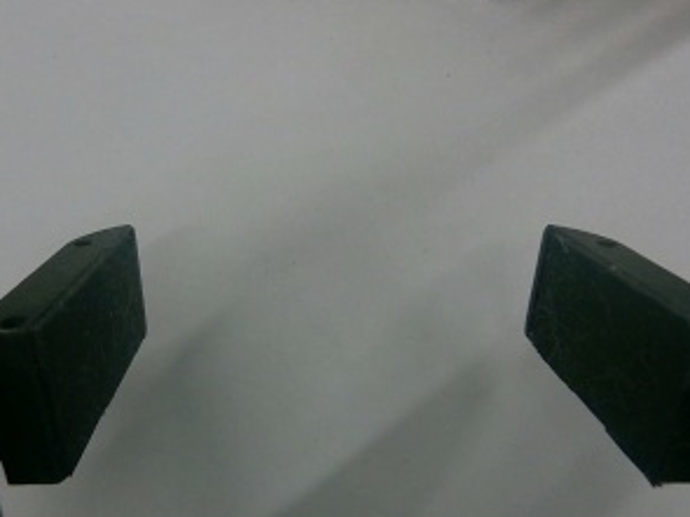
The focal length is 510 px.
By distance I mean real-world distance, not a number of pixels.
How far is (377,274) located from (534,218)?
4.5 cm

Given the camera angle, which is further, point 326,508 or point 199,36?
point 199,36

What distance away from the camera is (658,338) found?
0.244ft

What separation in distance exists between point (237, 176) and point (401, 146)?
46mm

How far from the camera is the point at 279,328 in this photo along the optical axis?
116mm

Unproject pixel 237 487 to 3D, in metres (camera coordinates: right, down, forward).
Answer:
(-0.022, 0.046, 0.100)

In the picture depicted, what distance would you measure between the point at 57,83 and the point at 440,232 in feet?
0.387

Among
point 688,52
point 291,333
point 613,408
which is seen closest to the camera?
point 613,408

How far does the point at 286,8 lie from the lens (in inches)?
6.51

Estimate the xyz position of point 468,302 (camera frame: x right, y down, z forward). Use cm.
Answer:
(2.9, 1.1, 12.4)

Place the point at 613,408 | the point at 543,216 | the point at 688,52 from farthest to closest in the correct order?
the point at 688,52 → the point at 543,216 → the point at 613,408

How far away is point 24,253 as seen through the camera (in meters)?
0.118

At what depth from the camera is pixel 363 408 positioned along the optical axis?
4.34 inches

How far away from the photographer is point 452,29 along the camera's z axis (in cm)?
16.8

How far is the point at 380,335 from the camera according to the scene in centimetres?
11.8

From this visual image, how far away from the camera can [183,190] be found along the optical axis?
0.130m

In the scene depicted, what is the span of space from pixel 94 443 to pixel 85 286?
0.045 m

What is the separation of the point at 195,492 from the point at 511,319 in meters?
0.080

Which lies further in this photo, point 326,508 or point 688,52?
point 688,52

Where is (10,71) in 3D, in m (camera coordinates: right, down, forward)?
(-0.099, -0.056, 0.143)

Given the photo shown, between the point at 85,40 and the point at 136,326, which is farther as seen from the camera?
the point at 85,40

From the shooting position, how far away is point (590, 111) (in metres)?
0.156
